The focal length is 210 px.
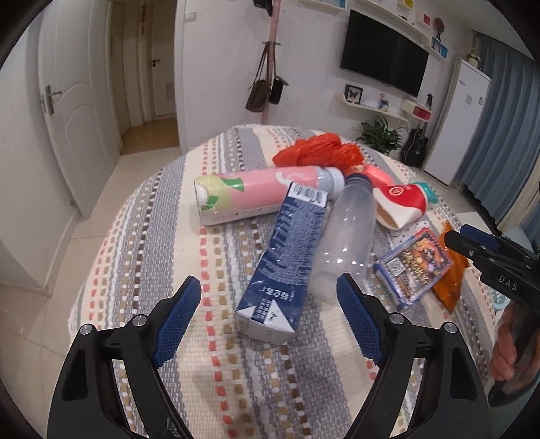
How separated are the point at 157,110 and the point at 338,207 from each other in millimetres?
3367

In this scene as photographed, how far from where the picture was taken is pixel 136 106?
7.261 ft

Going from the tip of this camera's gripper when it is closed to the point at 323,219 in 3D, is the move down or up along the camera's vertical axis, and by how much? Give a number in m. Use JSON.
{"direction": "up", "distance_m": 0.038}

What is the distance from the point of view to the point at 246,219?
0.23 metres

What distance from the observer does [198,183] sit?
19.0cm

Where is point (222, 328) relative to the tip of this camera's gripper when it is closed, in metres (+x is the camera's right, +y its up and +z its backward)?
(-0.039, -0.052, -0.023)

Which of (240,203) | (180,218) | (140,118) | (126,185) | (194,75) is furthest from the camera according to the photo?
(140,118)

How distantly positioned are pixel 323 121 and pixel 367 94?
57.0 centimetres

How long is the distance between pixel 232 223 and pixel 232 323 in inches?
4.29

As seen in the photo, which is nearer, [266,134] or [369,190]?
[369,190]

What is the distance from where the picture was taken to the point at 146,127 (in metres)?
2.29

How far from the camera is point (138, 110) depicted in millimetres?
2270

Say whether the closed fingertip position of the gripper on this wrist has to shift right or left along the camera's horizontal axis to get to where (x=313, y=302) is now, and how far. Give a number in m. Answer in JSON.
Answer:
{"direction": "right", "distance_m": 0.040}

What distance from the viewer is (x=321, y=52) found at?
4.123 ft

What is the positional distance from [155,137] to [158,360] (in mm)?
2606

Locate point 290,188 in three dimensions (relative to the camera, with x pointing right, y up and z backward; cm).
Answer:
(1.9, 3.3, -19.3)

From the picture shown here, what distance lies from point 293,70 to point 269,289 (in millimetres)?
1804

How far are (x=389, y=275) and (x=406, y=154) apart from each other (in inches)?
104.35

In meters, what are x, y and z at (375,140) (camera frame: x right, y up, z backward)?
(1.031, 0.807, -1.728)

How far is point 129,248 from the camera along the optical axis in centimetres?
18.9

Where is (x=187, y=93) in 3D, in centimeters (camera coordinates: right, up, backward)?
(-66.7, 105.3, -134.4)

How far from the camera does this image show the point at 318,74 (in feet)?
4.63

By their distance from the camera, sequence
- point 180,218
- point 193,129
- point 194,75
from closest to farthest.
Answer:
point 180,218, point 194,75, point 193,129

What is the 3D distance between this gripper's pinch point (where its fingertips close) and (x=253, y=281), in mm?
11

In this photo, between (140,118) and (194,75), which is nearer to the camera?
(194,75)

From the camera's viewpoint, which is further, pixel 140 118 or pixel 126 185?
pixel 140 118

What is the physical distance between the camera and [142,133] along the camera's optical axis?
6.975 feet
